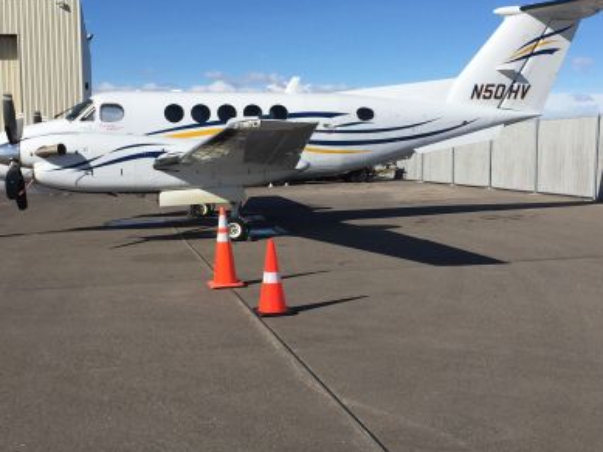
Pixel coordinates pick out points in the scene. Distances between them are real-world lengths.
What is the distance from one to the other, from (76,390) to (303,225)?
10.1 m

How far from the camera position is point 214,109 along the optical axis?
1368 centimetres

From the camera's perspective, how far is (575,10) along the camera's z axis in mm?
16084

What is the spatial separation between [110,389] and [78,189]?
8.34 m

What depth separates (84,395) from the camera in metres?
4.76

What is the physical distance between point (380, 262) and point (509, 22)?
9.23 metres

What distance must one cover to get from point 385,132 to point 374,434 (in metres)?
11.5

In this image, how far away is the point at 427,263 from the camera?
9733 millimetres

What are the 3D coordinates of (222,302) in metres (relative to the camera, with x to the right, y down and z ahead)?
(-0.86, 0.83, 7.48)

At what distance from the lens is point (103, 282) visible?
341 inches

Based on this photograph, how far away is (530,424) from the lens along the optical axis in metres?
4.29

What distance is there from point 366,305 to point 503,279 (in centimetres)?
229

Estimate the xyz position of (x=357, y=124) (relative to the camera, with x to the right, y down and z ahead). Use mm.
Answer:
(1213, -2216, 14742)

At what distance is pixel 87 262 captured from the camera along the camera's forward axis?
33.4 feet

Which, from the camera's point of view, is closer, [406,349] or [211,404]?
[211,404]

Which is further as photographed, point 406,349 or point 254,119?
point 254,119

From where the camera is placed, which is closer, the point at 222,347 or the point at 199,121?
the point at 222,347

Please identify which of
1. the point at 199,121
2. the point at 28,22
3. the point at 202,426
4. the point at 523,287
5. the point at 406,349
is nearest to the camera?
the point at 202,426

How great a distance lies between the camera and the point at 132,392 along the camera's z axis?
4820mm

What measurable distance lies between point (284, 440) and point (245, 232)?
28.2ft

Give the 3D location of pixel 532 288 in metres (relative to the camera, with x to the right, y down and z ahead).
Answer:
(2.70, 0.72, 8.18)

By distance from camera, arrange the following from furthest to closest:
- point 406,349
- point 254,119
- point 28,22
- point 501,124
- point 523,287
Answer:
point 28,22 > point 501,124 > point 254,119 > point 523,287 > point 406,349

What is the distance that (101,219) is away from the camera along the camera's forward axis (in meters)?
16.5
